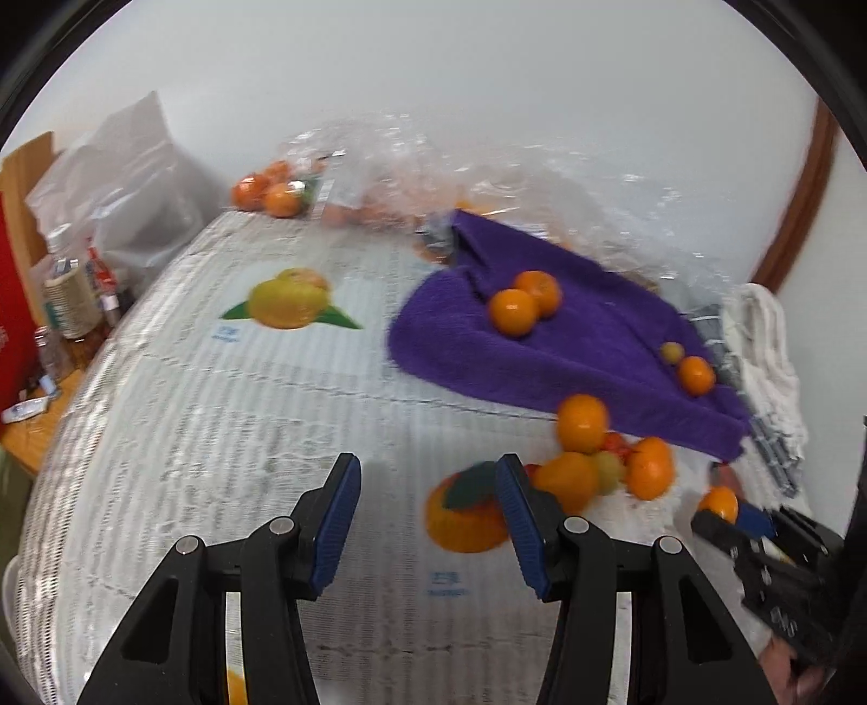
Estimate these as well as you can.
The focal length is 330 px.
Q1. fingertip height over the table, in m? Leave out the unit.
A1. 0.018

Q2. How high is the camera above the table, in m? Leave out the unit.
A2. 0.133

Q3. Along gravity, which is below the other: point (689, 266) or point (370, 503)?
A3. point (370, 503)

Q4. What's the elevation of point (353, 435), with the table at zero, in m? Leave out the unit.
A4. 0.000

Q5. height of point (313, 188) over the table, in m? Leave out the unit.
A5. 0.036

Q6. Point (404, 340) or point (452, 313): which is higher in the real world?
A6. point (452, 313)

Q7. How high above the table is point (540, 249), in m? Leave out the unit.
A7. 0.028

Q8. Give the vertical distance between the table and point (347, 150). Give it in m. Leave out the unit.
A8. 0.071

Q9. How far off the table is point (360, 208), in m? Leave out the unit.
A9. 0.026

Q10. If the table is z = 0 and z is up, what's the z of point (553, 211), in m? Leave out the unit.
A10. 0.062

